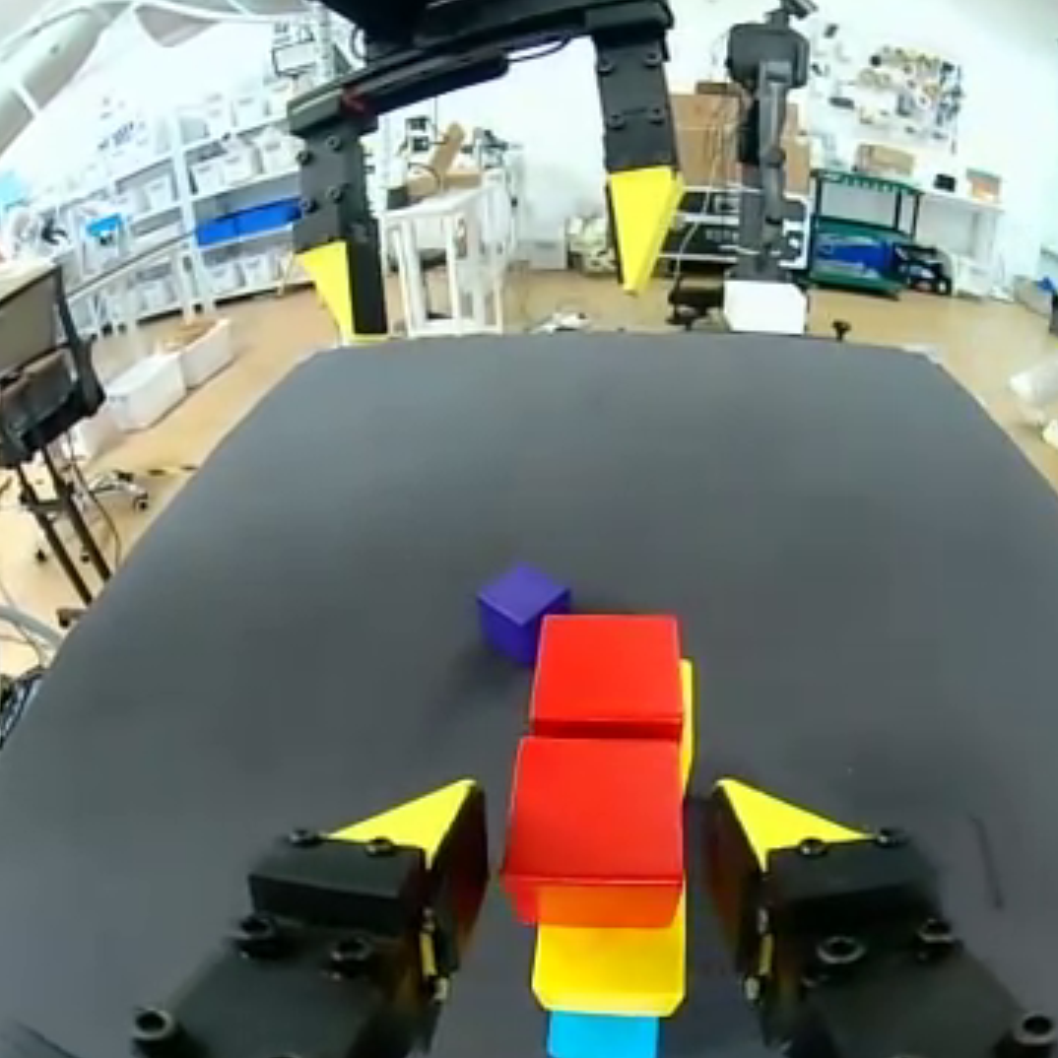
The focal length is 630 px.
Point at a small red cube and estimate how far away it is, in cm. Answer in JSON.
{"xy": [610, 666], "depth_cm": 12.9}
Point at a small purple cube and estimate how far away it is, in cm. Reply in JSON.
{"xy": [518, 598], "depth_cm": 27.2}
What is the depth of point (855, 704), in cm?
26.2
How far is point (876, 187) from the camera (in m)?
3.239
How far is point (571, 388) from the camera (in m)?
0.503
